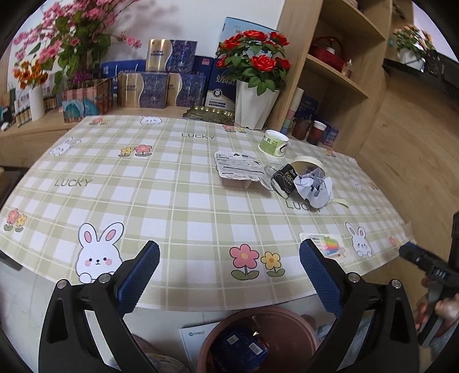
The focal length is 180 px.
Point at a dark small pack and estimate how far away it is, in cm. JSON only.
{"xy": [284, 179], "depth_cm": 33.8}
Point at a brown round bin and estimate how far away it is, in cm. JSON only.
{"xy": [275, 318], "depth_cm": 32.3}
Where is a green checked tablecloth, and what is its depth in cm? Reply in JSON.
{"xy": [178, 201], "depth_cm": 27.5}
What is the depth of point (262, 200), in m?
0.325
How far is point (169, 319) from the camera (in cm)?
48.6
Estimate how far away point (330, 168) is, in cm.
54.1
